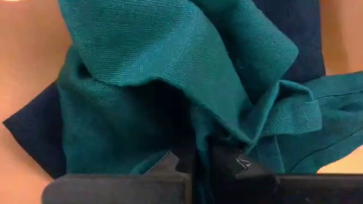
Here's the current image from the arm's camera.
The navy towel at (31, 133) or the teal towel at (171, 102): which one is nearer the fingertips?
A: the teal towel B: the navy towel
A: the teal towel
